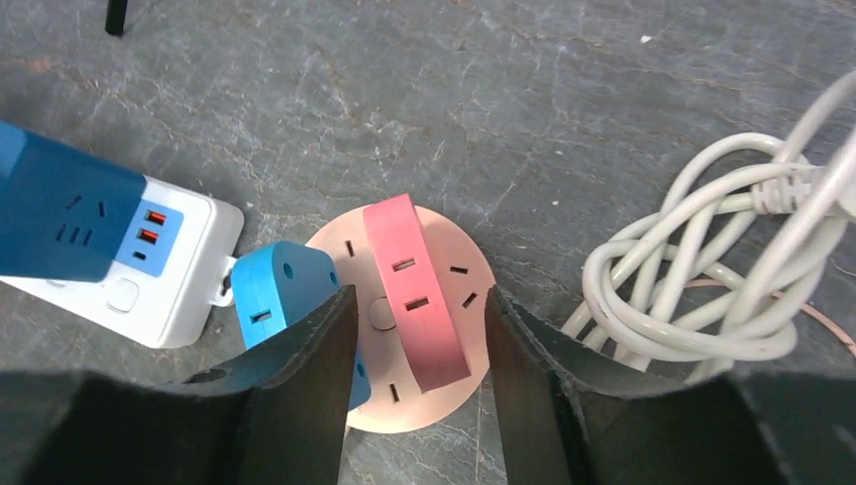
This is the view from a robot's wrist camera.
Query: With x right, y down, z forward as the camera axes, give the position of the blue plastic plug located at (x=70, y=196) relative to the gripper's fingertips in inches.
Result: [-6.0, -1.5, 1.5]
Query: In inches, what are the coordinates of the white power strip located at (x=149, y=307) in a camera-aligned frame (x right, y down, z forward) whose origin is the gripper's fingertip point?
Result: [-5.2, 0.6, 2.4]
